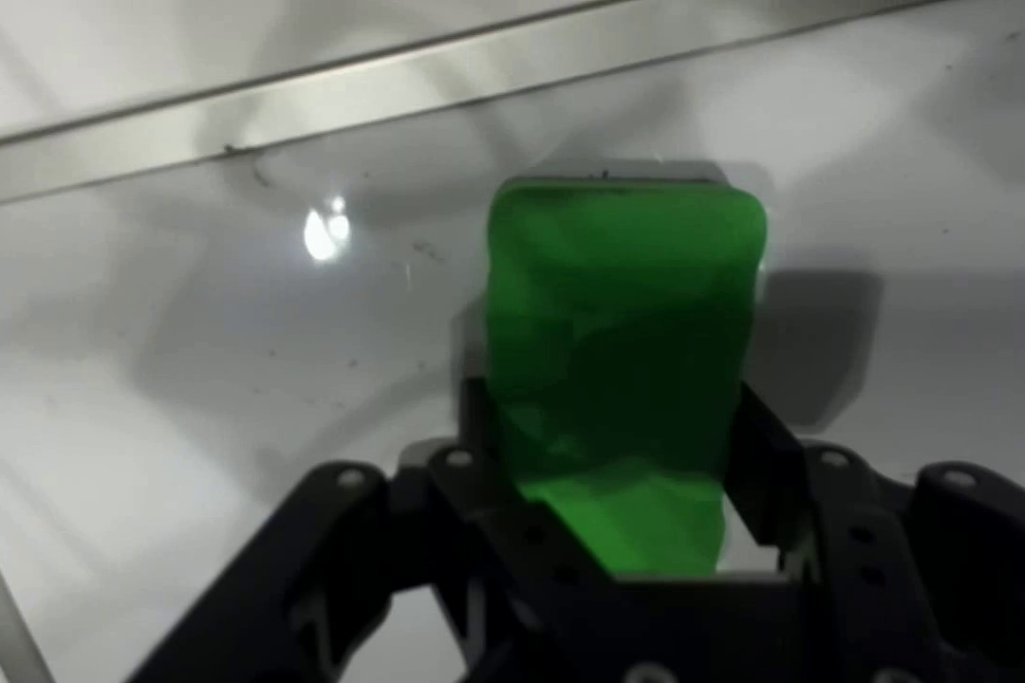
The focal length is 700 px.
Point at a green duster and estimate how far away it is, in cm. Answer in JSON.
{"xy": [619, 266], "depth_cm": 14.0}
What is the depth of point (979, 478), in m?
0.115
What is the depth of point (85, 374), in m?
0.178
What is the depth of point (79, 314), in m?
0.174
